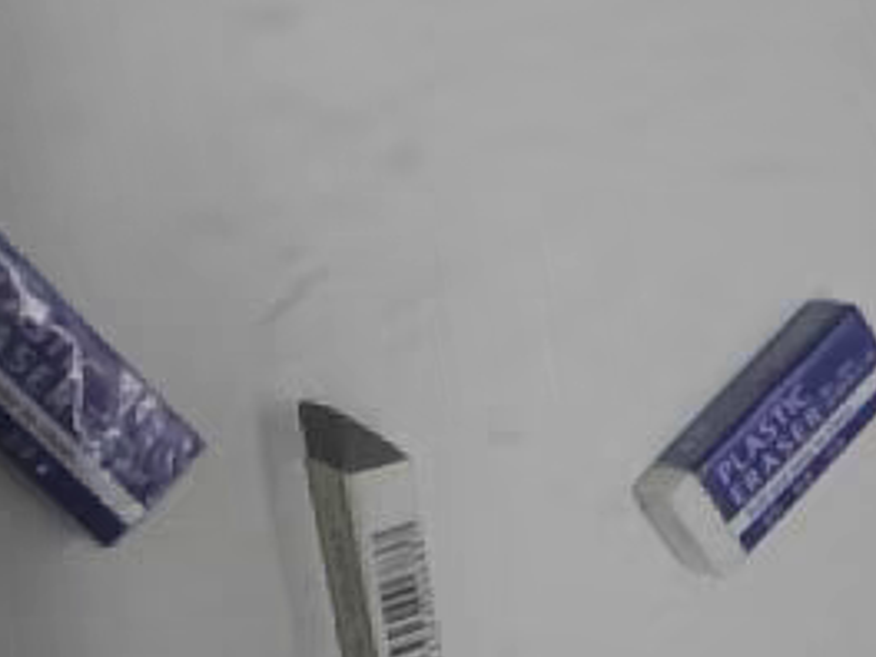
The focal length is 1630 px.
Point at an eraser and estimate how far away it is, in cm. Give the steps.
Position in the image: (734, 472)
Endpoints: (668, 542), (869, 330)
Span in the image = sqrt((869 - 668)^2 + (542 - 330)^2) = 292 px
True span ≈ 4.8 cm
Distance from the camera = focal length * true span / span in the image = 1630 * 4.8 / 292 = 26.8 cm
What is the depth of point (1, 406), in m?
0.20
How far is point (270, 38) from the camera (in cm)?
22.2
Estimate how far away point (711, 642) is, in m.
0.28
